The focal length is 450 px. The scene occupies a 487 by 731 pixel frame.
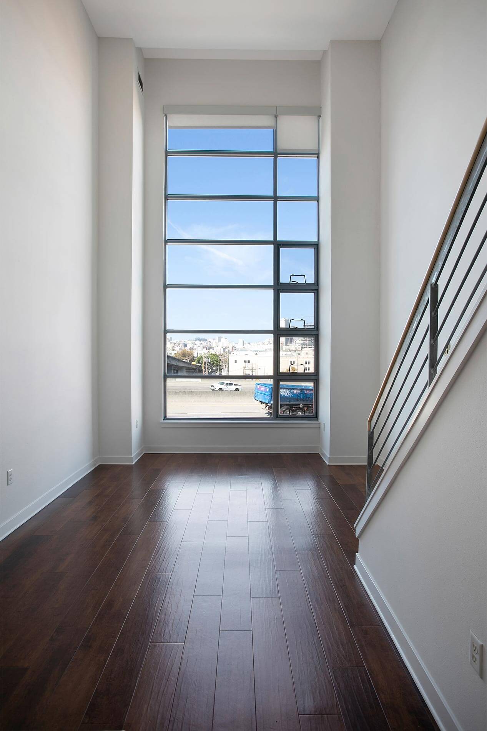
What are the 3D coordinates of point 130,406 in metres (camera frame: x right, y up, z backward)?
(-1.30, -0.46, -5.18)

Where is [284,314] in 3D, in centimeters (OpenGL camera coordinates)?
(54, 67, -590)

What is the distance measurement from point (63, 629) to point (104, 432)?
318cm

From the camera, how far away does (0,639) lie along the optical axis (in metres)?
2.04

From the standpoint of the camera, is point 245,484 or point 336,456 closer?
point 245,484

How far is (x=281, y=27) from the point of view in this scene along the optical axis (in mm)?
4977

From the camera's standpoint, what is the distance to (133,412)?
5.27m

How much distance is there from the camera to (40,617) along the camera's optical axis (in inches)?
87.3

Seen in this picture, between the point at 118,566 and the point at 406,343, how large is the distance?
9.91 feet

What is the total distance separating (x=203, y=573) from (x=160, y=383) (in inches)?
132

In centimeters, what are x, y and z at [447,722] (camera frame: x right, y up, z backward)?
(70, -123, -156)

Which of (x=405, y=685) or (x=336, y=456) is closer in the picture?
(x=405, y=685)

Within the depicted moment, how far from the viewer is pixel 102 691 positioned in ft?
5.73

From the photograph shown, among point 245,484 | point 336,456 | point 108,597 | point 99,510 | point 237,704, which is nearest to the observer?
point 237,704

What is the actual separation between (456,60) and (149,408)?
464 centimetres

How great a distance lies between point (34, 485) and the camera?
364 centimetres

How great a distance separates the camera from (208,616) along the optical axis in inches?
88.4

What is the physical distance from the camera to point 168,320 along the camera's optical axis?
589cm

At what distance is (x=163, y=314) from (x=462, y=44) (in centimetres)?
400

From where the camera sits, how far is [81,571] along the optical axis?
2693 mm

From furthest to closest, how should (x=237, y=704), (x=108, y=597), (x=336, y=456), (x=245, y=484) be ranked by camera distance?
(x=336, y=456) → (x=245, y=484) → (x=108, y=597) → (x=237, y=704)

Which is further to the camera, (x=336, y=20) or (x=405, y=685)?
(x=336, y=20)

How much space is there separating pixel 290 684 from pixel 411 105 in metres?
4.74
